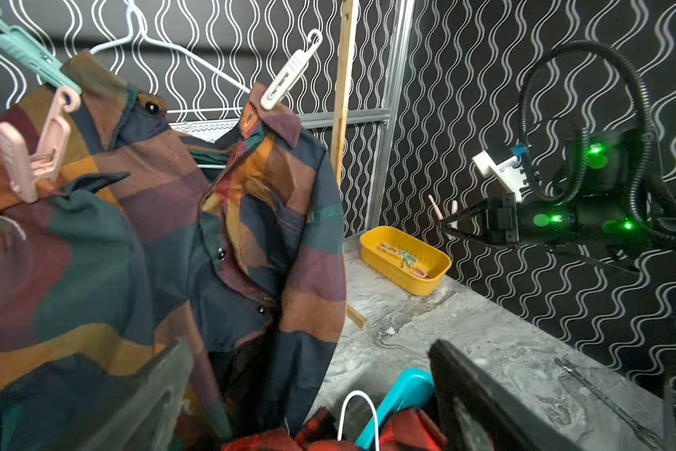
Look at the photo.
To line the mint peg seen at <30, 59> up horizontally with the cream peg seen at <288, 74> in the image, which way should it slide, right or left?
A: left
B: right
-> B
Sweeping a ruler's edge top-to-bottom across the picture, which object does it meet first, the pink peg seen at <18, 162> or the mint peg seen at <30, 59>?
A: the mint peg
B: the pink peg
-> A
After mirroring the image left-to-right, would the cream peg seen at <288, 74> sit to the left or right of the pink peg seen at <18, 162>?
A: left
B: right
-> A
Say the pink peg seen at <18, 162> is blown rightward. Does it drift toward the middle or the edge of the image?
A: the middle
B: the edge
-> A
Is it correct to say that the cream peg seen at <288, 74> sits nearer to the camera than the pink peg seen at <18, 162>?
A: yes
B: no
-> B
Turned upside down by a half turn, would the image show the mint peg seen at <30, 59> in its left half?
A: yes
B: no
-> B
